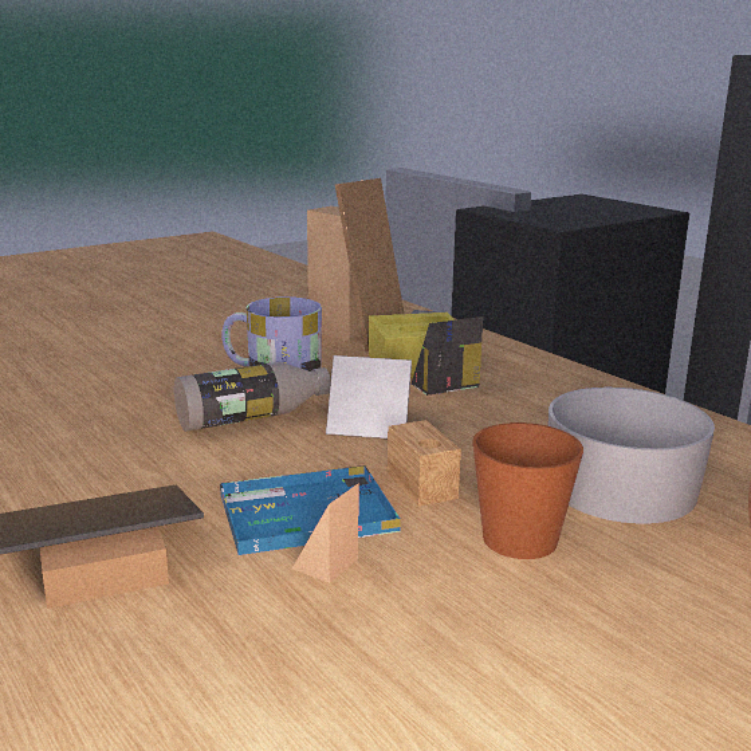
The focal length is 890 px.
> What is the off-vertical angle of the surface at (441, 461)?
0°
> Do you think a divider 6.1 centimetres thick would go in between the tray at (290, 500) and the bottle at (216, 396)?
yes
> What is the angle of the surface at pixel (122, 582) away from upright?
0°
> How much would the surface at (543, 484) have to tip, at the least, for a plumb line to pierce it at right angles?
81°
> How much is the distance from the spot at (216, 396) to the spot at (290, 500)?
17.7 centimetres
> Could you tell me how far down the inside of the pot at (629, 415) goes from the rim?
6.5 centimetres
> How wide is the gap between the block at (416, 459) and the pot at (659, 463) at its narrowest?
8.5 centimetres
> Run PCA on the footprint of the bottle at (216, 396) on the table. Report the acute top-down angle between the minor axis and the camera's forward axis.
27°
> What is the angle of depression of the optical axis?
20°
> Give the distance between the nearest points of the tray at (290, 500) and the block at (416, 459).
2.3 centimetres
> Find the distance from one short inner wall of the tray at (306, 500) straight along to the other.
13.4 centimetres
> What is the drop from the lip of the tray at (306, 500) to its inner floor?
1.1 centimetres
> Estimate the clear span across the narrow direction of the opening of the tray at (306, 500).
10.2 centimetres
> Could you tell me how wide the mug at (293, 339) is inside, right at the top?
8.3 centimetres
